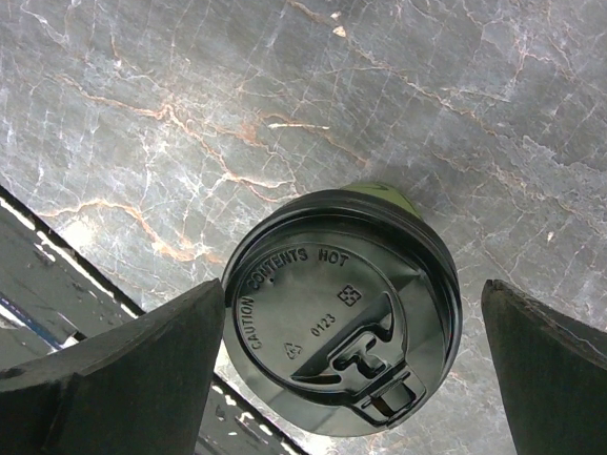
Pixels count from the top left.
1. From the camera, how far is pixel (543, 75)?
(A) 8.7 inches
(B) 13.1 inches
A
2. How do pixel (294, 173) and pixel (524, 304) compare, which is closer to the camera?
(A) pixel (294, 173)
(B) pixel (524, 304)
B
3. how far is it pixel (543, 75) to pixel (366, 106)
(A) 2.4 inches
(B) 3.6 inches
B
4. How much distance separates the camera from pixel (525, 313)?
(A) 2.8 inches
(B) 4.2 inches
B
